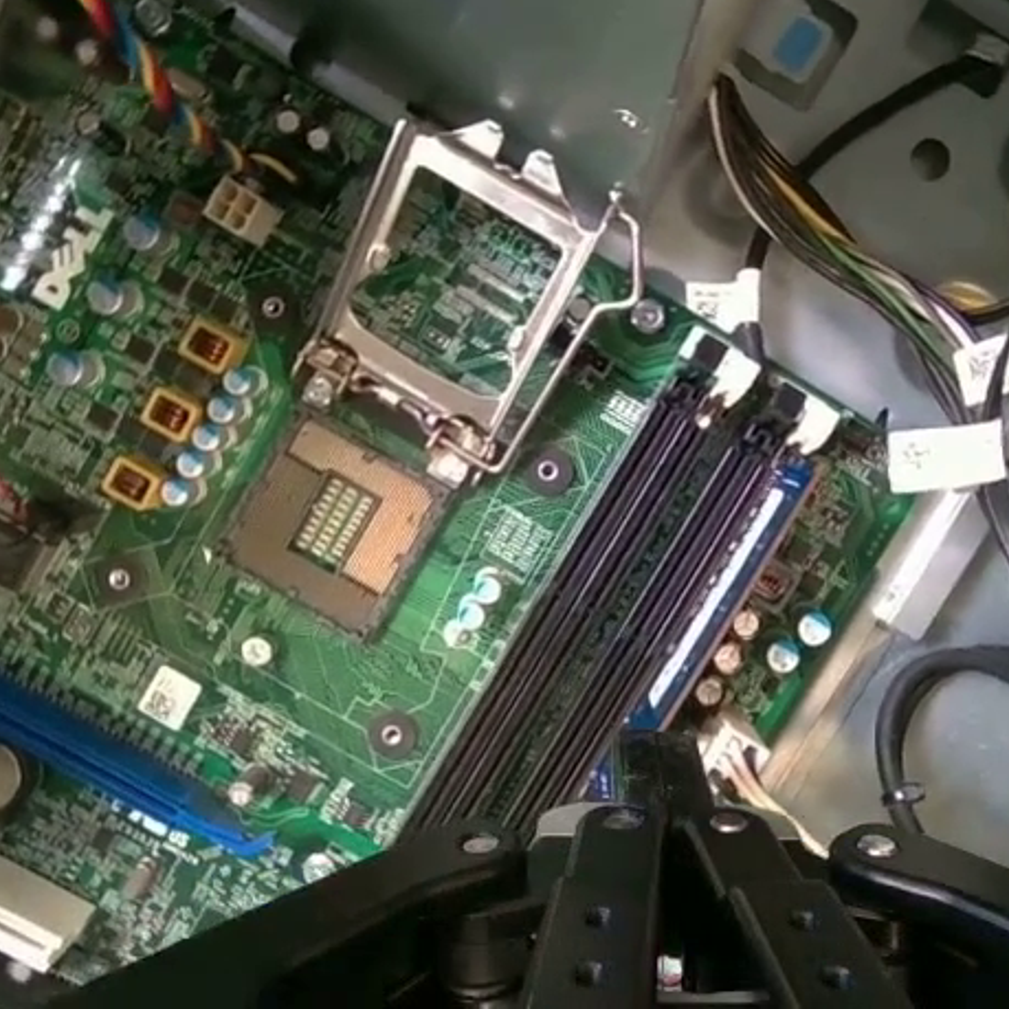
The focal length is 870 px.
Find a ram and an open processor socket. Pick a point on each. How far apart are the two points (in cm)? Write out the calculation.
Ram: pixel (741, 570), depth ~ 18.5 cm
Open processor socket: pixel (339, 517), depth ~ 20.7 cm
Offset in the image plane ~ 9.3 cm
Depth offset = 20.7 - 18.5 = 2.2 cm
Distance = sqrt(offset in the image plane**2 + depth offset**2) = sqrt(9.3**2 + 2.2**2) = 9.6 cm
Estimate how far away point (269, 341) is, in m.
0.20
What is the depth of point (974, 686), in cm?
22.9
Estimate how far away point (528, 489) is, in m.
0.21
